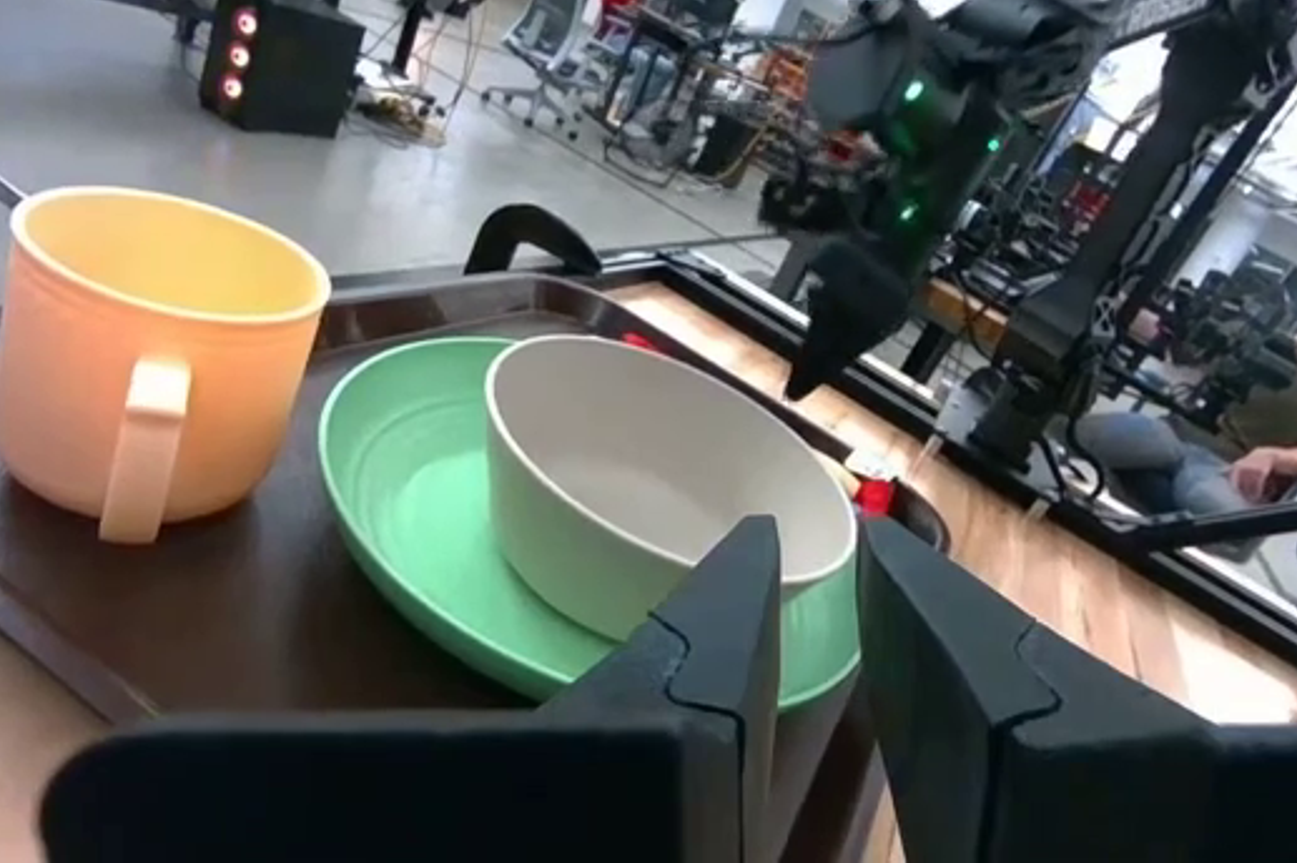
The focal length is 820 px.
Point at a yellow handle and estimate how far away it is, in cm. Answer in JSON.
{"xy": [159, 382], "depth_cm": 22.3}
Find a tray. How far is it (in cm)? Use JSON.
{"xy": [232, 615], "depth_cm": 26.2}
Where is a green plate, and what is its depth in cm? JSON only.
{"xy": [405, 410], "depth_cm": 36.8}
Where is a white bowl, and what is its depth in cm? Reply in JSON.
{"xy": [638, 452], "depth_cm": 42.0}
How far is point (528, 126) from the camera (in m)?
5.442
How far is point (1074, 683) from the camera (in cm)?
6.3
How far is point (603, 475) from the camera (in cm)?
40.9
